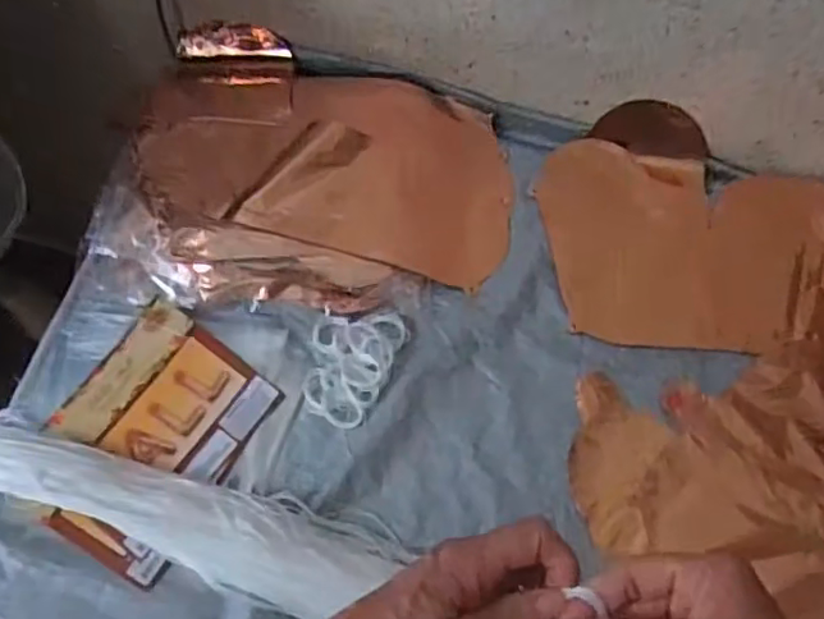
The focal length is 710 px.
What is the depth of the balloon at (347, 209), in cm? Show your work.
Endpoints: (139, 191), (512, 191)
True span ~ 38.3 cm
Span in pixels = 512 - 139 = 373 px
Depth = focal length * true span / span in pixels = 710 * 38.3 / 373 = 72.9 cm
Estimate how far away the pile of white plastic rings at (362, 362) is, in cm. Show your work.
Endpoints: (349, 317), (349, 429)
True span ~ 10.6 cm
Span in pixels = 429 - 317 = 112 px
Depth = focal length * true span / span in pixels = 710 * 10.6 / 112 = 67.2 cm
